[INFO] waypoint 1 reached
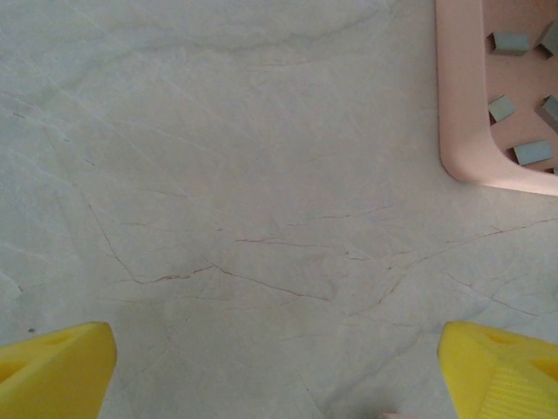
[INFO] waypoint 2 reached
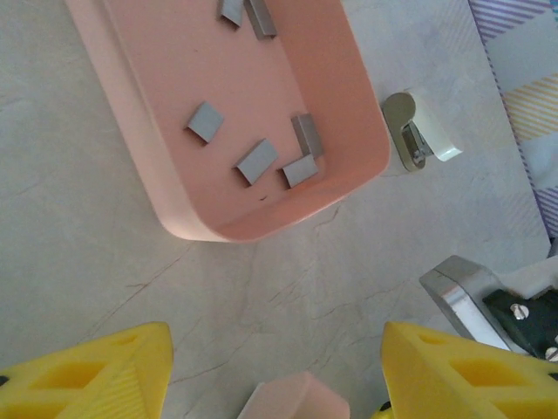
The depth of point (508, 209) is 43.3 cm.
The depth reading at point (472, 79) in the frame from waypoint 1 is 17.1 cm.
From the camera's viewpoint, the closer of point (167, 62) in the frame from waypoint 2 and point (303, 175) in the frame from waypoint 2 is point (167, 62) in the frame from waypoint 2.
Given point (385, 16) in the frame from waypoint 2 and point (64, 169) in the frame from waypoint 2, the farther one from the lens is point (385, 16) in the frame from waypoint 2.
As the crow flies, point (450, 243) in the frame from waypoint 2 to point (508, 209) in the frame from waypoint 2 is 18.6 cm.
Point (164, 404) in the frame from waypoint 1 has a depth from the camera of 14.8 cm.
